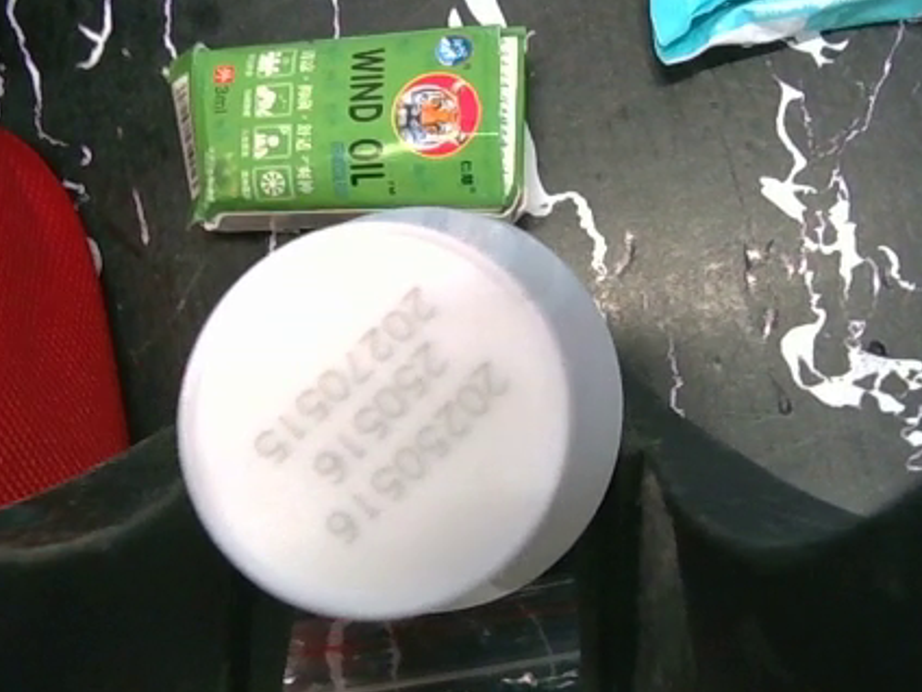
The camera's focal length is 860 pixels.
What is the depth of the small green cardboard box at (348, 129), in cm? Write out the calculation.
True size ≈ 6.4 cm
Edges: (180, 139), (525, 119)
Size in the image = sqrt((525 - 180)^2 + (139 - 119)^2) = 346 px
Distance from the camera = focal length * true size / size in the image = 860 * 6.4 / 346 = 15.9 cm
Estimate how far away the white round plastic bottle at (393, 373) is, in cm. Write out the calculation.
True size ≈ 3.6 cm
Edges: (369, 217), (431, 612)
Size in the image = sqrt((431 - 369)^2 + (612 - 217)^2) = 400 px
Distance from the camera = focal length * true size / size in the image = 860 * 3.6 / 400 = 7.7 cm
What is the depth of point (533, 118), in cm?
16.6
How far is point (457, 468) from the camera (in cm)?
7.6
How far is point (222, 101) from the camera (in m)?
0.15
